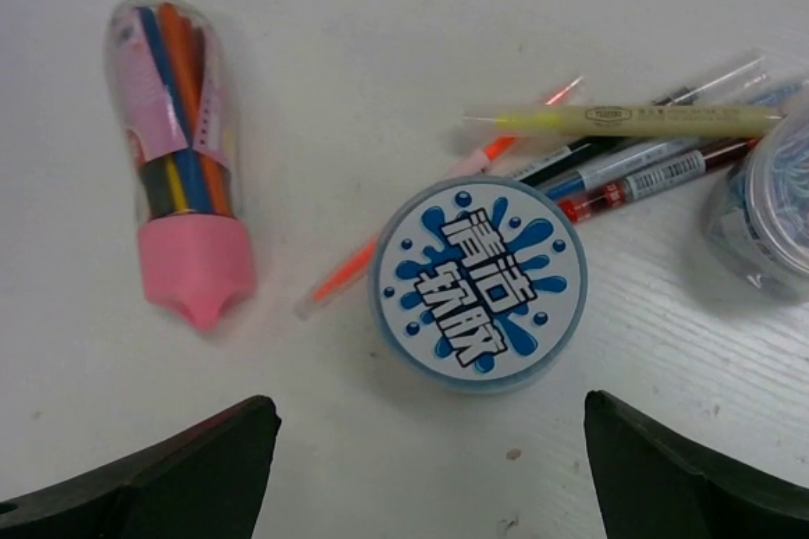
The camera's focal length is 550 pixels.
- If I'm looking through this camera, how far away is the pink cap located at (197, 261), in mm?
- About 209 mm.
- Can you see if the small jar located at (799, 215) is left of the fingertips?
- No.
- To grab the blue-and-white splash lid located at (478, 280), do I steer left or right?
- Right.
- How far ahead, along the approach direction, is the yellow pen located at (518, 120) from the gripper fingers, in mm?
- About 125 mm.
- How far apart sideways are the gripper tips and the yellow pen located at (518, 120), and in what direction, in mm?
- Right: 34 mm.
